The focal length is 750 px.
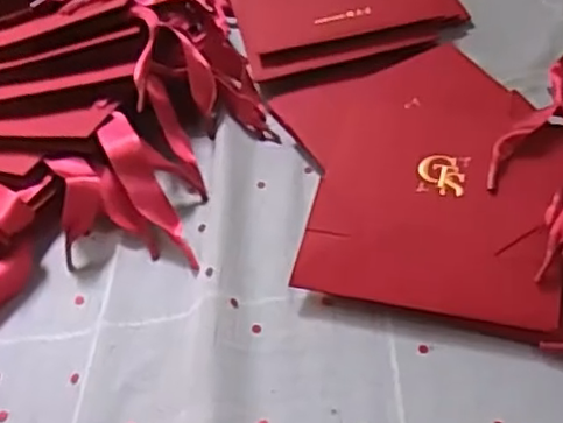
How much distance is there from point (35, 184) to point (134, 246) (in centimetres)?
7.6

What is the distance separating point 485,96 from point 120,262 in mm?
261

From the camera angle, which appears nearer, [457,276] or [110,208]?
[457,276]

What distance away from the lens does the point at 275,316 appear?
413 millimetres

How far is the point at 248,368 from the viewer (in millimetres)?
387

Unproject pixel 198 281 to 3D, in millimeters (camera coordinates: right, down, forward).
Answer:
(-47, 39, 431)

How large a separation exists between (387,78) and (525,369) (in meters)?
0.24

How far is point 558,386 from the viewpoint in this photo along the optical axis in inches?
14.20

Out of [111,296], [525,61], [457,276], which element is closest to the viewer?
[457,276]

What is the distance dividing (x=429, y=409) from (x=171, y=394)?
12.8cm

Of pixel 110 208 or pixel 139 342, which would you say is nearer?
pixel 139 342

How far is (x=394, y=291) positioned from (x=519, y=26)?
287mm

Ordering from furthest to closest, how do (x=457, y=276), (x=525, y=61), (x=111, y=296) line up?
(x=525, y=61) > (x=111, y=296) > (x=457, y=276)

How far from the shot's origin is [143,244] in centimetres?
46.4

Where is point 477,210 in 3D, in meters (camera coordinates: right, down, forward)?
(0.109, -0.001, 0.414)

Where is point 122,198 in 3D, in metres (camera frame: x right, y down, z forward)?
(-0.098, -0.008, 0.474)

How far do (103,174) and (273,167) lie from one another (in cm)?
11.0

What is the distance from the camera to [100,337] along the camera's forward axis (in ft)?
1.37

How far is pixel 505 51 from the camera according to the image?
0.56 meters

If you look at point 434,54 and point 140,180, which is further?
point 434,54

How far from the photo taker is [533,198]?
0.41 m

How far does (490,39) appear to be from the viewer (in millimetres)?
579

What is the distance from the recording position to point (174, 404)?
0.38 metres
